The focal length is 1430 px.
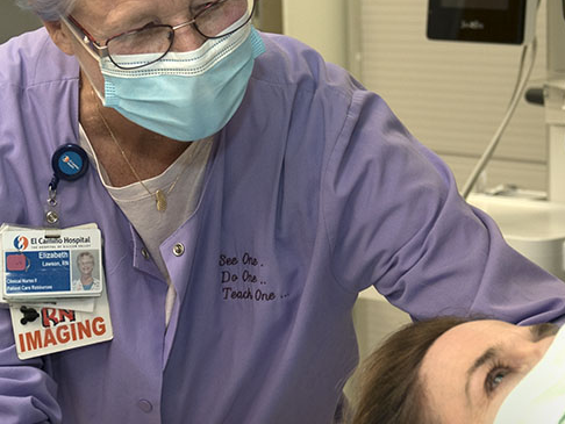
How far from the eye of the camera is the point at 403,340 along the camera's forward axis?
1327 millimetres

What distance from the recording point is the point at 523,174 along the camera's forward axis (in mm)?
3206

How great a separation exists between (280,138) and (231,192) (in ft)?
0.26

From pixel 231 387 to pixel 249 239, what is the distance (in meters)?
0.16

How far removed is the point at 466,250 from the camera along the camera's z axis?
1.44m

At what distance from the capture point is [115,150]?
1.51m

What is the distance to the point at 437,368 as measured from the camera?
4.13ft

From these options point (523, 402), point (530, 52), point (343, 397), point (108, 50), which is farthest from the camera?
point (530, 52)

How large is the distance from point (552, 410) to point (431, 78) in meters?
2.30

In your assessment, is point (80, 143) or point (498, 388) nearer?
point (498, 388)

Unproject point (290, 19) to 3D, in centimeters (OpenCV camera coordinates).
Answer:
(1, -38, 282)

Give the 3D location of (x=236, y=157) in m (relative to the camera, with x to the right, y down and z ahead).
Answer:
(-0.05, -0.06, 1.52)

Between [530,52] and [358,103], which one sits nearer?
[358,103]

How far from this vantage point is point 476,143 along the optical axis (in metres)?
3.30

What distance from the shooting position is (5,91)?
150 centimetres

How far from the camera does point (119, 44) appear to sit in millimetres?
1401

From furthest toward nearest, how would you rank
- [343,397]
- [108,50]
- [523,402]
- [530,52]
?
[530,52], [343,397], [108,50], [523,402]

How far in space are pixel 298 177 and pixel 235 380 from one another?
224 millimetres

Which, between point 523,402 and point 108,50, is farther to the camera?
point 108,50

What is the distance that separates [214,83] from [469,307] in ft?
1.10

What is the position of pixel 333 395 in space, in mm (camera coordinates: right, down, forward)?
(56, 204, 1591)

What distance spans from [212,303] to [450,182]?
0.28 meters

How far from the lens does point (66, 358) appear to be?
1472 millimetres
